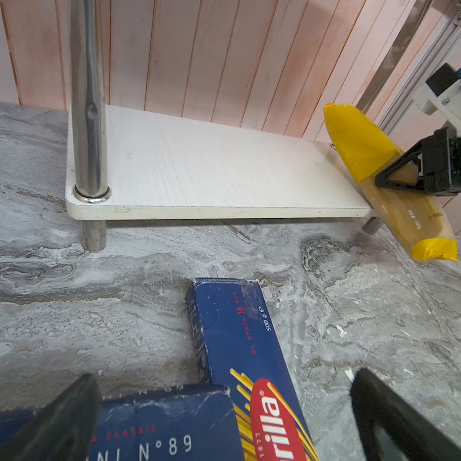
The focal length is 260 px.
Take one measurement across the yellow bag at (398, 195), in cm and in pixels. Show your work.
Actual span ≈ 28.3 cm
Endpoints: (332, 103), (444, 259)
Span in pixels = √((444 − 332)² + (259 − 103)²) = 192 px
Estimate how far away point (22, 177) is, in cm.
30.5
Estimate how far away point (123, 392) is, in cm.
19.4
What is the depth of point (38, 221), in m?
0.271
